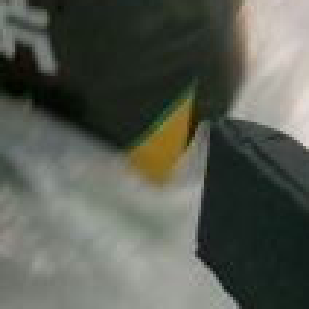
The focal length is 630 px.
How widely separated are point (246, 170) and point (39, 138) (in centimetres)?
7.8

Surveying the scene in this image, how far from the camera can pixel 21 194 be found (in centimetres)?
16.4

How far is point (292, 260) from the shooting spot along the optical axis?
8.7cm

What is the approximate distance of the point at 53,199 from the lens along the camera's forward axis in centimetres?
16.3

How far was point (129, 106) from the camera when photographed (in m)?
0.155

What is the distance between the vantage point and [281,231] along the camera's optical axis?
8.9 cm

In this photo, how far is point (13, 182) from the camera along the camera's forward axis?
16.3 cm

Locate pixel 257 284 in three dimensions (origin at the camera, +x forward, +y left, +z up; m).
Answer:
(0.095, -0.013, -0.018)

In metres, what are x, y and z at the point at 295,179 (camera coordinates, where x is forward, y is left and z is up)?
(0.088, -0.017, -0.003)

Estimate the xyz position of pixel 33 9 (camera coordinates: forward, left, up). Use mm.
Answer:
(138, 27, 32)

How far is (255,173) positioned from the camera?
94 mm

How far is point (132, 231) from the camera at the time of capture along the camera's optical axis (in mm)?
168

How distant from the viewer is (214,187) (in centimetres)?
10.6
